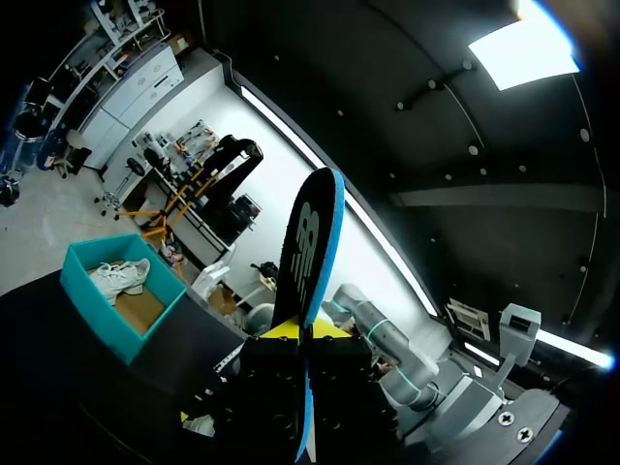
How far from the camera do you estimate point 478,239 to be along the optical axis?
2304 millimetres

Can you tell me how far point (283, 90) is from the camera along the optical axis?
2624mm

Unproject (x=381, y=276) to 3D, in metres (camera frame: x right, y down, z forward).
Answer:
(1.409, 0.754, 3.744)

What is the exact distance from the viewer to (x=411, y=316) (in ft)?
13.307

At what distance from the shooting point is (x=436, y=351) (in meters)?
3.920

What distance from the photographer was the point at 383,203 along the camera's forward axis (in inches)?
125.12

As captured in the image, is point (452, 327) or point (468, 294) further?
point (452, 327)

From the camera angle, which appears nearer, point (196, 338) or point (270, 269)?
point (196, 338)

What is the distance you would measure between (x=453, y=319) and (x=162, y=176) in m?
5.664

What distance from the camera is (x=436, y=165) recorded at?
6.888 feet

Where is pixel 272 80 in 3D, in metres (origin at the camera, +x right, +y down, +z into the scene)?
(-0.575, -2.529, 2.562)

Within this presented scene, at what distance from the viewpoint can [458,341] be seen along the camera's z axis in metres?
3.572

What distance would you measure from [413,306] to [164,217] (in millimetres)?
5016

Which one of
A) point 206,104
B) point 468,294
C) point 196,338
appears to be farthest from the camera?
point 468,294

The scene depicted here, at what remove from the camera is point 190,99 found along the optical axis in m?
2.397

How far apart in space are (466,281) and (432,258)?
938 mm

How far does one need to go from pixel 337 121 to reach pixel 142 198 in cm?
327.1

